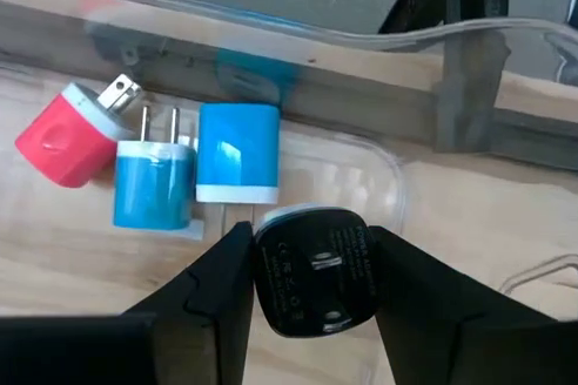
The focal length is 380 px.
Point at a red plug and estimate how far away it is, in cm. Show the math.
Location: (66, 143)
Edges: (41, 171), (131, 81)
Size in pixels = √((131 - 41)² + (171 - 81)²) = 127 px
True size ≈ 5.2 cm
Distance from the camera = focal length · true size / size in pixels = 380 · 5.2 / 127 = 15.6 cm
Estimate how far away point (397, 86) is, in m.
0.16
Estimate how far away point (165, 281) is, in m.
0.18
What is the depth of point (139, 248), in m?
0.18
